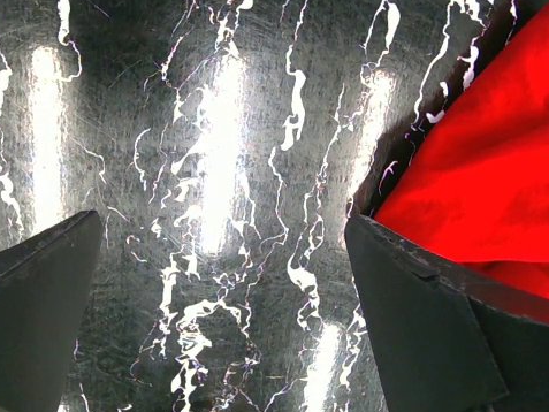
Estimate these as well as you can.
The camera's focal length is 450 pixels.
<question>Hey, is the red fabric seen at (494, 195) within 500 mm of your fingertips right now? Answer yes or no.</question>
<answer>Yes.</answer>
